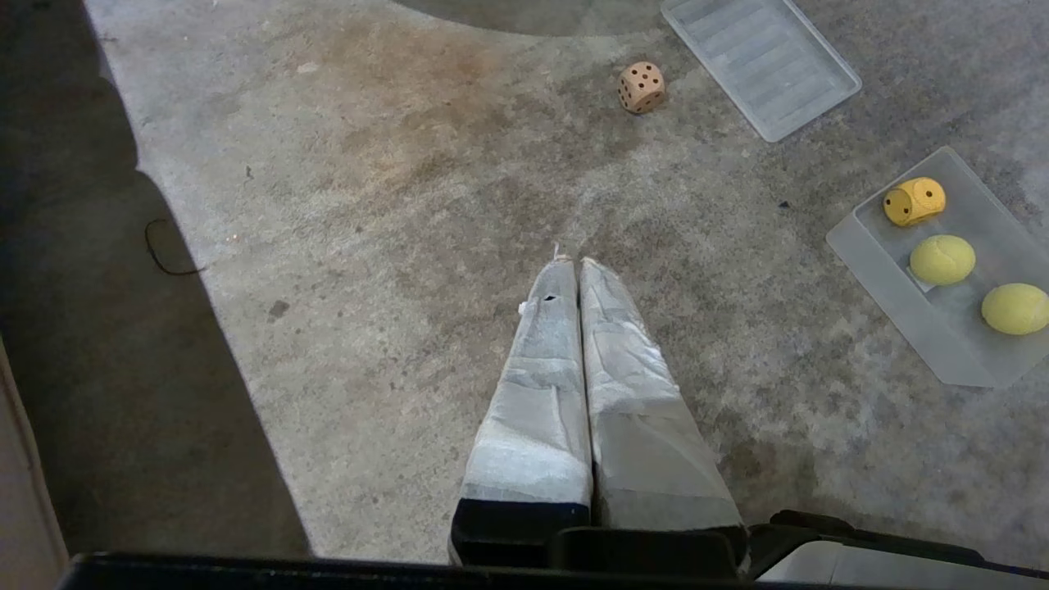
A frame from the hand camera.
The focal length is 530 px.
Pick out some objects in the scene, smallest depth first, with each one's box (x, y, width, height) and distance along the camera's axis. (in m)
- clear plastic container: [827, 147, 222, 241]; 0.662 m
- yellow ball: [981, 284, 68, 51]; 0.664 m
- yellow ball: [910, 234, 66, 51]; 0.670 m
- yellow die: [883, 177, 63, 50]; 0.694 m
- wooden die: [617, 61, 49, 53]; 0.715 m
- clear plastic container: [662, 0, 199, 142]; 0.787 m

